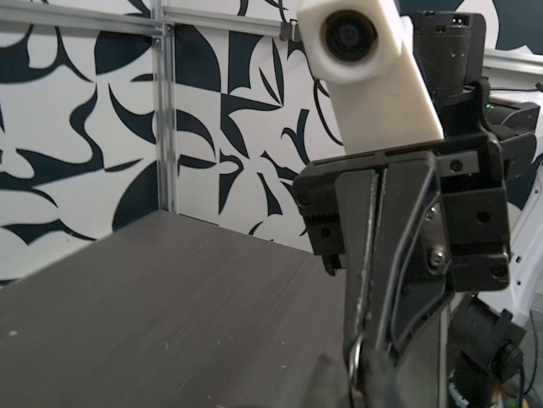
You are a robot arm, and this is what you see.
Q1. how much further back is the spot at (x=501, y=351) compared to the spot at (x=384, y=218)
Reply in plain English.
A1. 24.7 cm behind.

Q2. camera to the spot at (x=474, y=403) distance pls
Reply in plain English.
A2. Roughly 42.4 cm from the viewpoint.

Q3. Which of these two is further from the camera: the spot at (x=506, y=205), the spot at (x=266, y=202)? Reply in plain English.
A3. the spot at (x=266, y=202)

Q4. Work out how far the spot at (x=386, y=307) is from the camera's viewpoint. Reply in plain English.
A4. The camera is 10.3 cm from the spot at (x=386, y=307).

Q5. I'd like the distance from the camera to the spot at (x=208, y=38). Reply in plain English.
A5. The depth is 82.6 cm.

